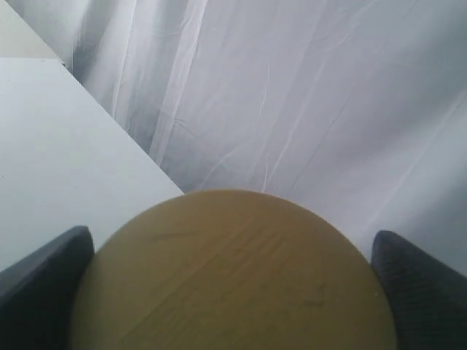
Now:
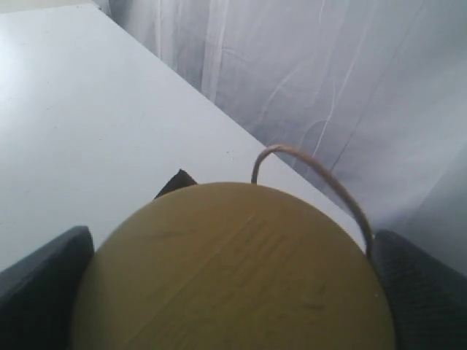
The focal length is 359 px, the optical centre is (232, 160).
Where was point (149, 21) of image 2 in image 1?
[109, 84]
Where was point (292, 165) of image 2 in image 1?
hidden
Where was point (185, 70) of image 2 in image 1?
[137, 132]
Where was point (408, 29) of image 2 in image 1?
[325, 132]
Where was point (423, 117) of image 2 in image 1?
[334, 203]
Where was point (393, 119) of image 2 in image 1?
[312, 202]
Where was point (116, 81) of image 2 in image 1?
[69, 136]
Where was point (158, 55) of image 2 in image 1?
[112, 114]
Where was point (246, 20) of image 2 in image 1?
[198, 100]
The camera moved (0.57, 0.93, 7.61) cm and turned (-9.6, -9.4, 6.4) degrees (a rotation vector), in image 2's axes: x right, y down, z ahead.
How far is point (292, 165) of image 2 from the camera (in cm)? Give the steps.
Match in image 1: hidden, so can't triangulate
Depth by eye ≈ 78.7 cm
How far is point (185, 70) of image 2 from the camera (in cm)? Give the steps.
Match in image 1: (137, 132)
Lens distortion: small
Without the rotation = (137, 132) rotated by (9.6, 9.4, -6.4) degrees = (191, 79)
Shift in y = 79 - 70 = 9 px, too small to triangulate
Depth by eye ≈ 98.9 cm
